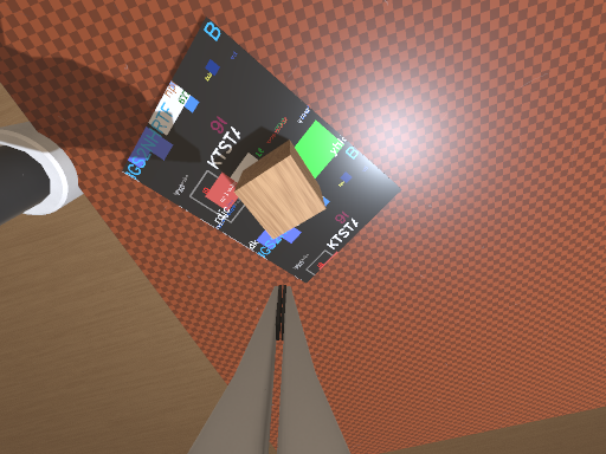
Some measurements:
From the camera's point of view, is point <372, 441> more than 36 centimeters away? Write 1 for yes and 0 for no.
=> 1
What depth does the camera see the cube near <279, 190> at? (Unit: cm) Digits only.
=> 25.4
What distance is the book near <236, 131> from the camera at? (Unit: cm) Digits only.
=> 28.4
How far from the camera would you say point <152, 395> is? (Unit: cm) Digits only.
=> 183.2
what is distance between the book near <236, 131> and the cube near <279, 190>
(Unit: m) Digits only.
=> 0.083
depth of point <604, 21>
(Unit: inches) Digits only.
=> 10.5
